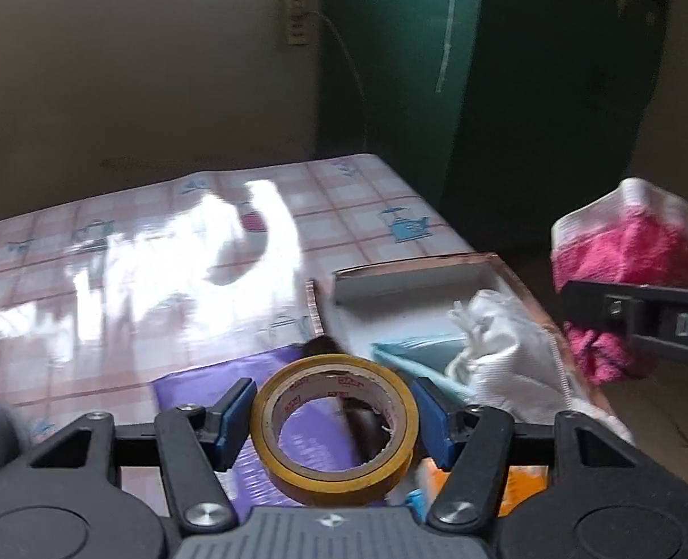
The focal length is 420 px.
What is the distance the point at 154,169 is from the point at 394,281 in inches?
36.59

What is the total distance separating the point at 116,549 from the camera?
0.151ft

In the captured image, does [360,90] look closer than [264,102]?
Yes

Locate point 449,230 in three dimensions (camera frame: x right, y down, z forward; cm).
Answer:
(12.6, -5.9, 49.4)

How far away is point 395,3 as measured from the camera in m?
0.73

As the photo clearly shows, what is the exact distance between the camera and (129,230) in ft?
1.46

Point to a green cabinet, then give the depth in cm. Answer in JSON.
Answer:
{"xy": [506, 75], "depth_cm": 66.9}

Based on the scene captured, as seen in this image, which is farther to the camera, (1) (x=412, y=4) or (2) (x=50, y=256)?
(1) (x=412, y=4)

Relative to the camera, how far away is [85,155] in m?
0.92

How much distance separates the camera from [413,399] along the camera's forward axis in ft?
0.43

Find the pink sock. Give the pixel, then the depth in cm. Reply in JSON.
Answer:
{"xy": [625, 251], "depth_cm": 13.2}

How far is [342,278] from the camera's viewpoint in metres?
0.37

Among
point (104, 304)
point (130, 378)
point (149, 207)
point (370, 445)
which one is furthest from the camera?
point (149, 207)

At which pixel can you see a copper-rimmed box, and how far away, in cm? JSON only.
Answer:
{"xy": [416, 279], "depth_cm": 39.4}

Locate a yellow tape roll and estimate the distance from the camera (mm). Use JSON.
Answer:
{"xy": [336, 427], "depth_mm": 220}

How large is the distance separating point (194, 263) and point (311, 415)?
0.833 feet

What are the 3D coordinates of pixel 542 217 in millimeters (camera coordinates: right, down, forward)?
(515, -164, 1007)

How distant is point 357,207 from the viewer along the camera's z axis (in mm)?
514

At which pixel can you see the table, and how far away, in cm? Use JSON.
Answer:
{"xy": [53, 291], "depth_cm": 36.3}

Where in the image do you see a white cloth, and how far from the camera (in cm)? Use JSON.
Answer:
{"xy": [501, 353], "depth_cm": 27.6}

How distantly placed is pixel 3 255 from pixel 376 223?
466 mm

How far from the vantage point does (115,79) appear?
33.40 inches

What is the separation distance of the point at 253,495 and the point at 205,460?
0.399 feet
